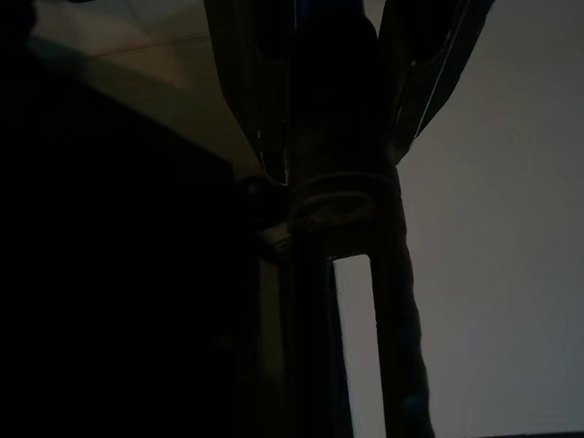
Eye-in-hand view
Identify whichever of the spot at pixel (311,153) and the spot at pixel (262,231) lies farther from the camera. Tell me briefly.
The spot at pixel (262,231) sits farther back.
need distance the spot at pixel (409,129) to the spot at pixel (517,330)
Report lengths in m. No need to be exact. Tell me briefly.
They're about 0.44 m apart.
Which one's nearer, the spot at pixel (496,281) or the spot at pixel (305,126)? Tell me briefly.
The spot at pixel (305,126) is the nearer one.
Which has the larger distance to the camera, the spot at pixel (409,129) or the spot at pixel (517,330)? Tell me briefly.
The spot at pixel (517,330), by depth.
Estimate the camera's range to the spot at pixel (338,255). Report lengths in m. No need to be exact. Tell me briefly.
Around 0.07 m.
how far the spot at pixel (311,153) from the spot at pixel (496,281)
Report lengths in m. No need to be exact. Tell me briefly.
approx 0.46 m
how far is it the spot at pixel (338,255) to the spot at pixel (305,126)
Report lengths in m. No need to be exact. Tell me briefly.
About 0.03 m, straight-line.
